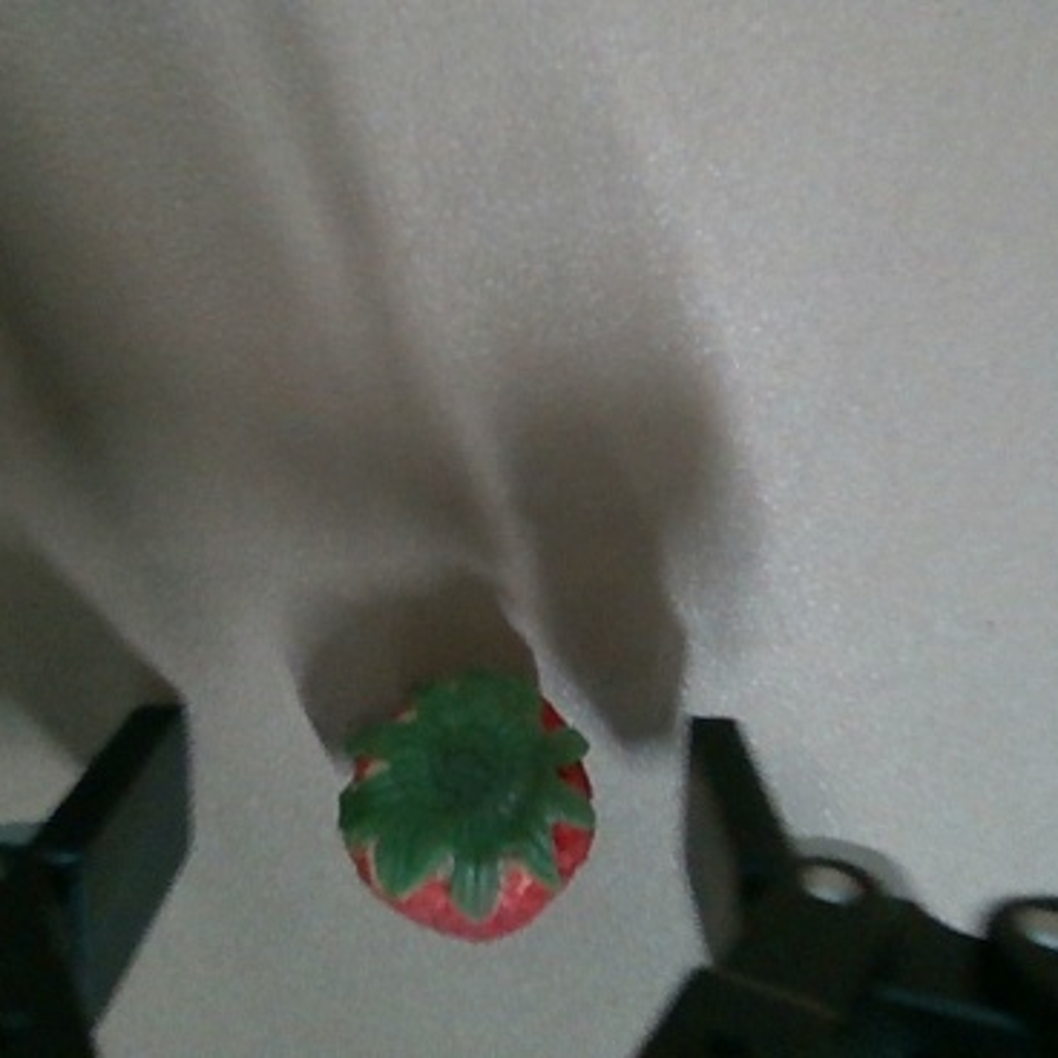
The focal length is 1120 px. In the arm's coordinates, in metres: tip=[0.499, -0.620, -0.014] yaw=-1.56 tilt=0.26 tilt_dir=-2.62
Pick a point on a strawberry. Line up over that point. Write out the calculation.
Strawberry: pixel (470, 797)
Spot straight below the gripper: (436, 801)
Error right in the image: about 0.003 m
Error up in the image: about 0.020 m
Image right, in the arm's axes = (cos(yaw), sin(yaw)) = (cos(-1.56), sin(-1.56)) = (0.011, -1.000)
Image up, in the arm's axes = (-sin(yaw), cos(yaw)) = (1.000, 0.011)
Move = error right * image right + error up * image up = 0.003 * (0.011, -1.000) + 0.020 * (1.000, 0.011) = (0.020, -0.003) m
Goal = tip + move = (0.499, -0.620) + (0.020, -0.003) = (0.519, -0.623) m
Distance to move = sqrt(0.020^2 + (-0.003)^2) = 0.02022 m
Lined up before moving (within 0.02 m)? 0.02022 >= 0.02, so no
